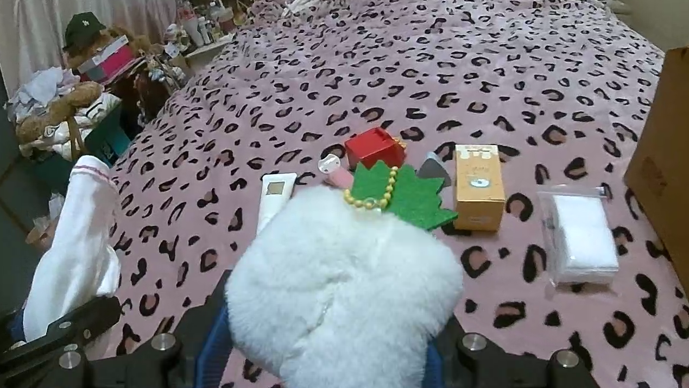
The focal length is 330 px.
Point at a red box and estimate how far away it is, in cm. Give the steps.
Pixel: (374, 149)
Opposite edges: (346, 149), (403, 146)
Size in the image = √((403 - 346)² + (149 - 146)²) = 57 px
Physical size ≈ 6.7 cm
Depth = focal length · physical size / size in the image = 330 · 6.7 / 57 = 38.8 cm
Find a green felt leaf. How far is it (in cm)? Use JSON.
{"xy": [411, 193], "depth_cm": 10.4}
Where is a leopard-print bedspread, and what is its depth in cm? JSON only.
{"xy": [433, 73], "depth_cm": 53.7}
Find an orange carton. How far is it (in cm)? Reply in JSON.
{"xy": [479, 187], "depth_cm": 27.7}
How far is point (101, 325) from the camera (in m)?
0.137
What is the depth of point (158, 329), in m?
0.331
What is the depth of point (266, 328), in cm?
8.5
